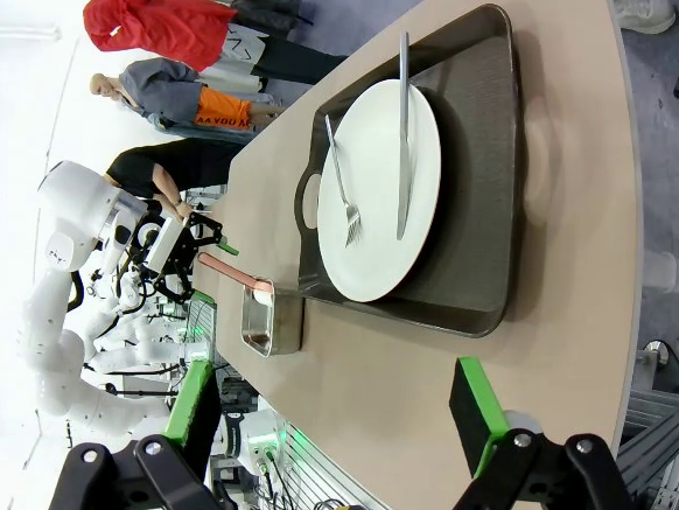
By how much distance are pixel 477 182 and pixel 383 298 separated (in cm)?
17.3

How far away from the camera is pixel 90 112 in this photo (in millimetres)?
4183

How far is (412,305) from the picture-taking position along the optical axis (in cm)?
41.9

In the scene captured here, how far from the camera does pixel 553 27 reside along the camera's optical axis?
28.6 cm

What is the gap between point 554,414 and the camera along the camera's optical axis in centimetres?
26.4

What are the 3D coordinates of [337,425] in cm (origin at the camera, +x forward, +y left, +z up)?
(54.3, 0.3, -23.1)

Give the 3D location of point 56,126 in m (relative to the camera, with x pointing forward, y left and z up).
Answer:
(3.975, 3.277, 1.485)

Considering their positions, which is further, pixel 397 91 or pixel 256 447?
pixel 256 447

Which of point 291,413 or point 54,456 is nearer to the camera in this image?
point 291,413

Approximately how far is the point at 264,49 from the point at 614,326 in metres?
2.235

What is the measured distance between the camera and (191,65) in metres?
2.192

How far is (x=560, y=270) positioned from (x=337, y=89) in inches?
19.09

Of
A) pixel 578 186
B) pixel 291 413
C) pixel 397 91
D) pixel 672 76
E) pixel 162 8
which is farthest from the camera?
pixel 162 8

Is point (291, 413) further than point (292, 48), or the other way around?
point (292, 48)

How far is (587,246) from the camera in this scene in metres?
0.259

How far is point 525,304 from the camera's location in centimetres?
30.4

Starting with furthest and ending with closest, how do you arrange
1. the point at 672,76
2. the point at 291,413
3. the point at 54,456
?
the point at 54,456 → the point at 672,76 → the point at 291,413

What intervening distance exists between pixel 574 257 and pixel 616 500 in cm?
23.5

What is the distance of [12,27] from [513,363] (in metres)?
5.917

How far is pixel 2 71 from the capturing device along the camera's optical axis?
350.4 centimetres

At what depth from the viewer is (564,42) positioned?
27.8 centimetres

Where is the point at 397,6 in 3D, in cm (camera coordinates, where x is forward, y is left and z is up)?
(190.7, -29.3, 127.8)

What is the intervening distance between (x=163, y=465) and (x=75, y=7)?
5833 millimetres
